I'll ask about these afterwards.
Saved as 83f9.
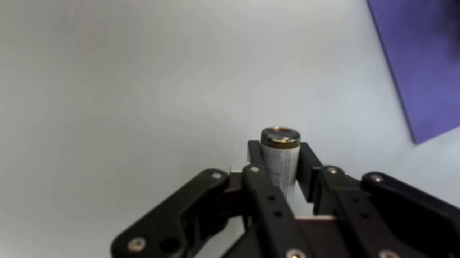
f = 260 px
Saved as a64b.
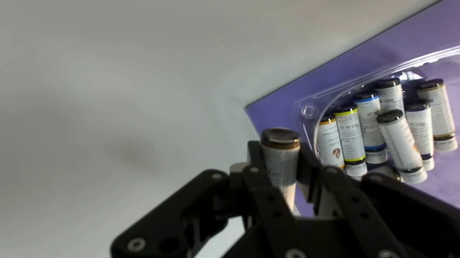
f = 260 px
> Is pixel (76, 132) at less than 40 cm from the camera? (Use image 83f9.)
yes
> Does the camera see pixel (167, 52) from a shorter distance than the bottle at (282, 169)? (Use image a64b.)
no
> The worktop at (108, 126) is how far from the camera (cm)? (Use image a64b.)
30.1 cm
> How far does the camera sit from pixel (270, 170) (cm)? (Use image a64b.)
15.5 cm
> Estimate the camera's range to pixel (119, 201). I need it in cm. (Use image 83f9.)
19.7 cm
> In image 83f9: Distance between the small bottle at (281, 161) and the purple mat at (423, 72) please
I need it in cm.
12.2 cm
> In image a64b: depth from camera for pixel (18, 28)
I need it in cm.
28.0 cm
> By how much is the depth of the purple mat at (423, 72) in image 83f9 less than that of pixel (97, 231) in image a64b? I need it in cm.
14.5 cm
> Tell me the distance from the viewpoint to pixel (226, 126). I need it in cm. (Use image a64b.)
30.2 cm
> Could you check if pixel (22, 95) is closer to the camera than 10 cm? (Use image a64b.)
no
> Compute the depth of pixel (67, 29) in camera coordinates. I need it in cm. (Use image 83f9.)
17.1 cm
